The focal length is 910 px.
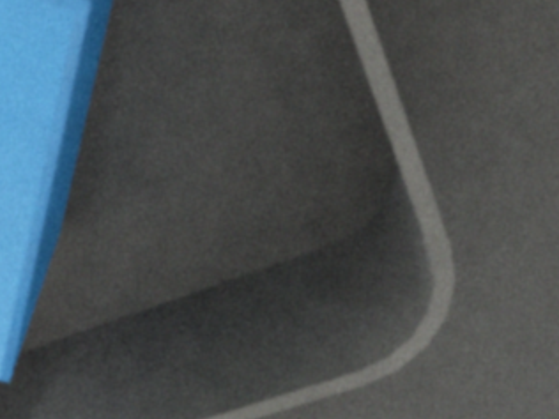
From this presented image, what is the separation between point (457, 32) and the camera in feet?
0.48

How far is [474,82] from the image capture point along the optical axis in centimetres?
15.0

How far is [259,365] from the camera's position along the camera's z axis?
0.451ft

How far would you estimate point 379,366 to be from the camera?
0.419ft

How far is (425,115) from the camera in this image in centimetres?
15.2

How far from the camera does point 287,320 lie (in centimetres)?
14.5

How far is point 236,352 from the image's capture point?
0.14 meters

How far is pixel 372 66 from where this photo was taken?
10.7 centimetres

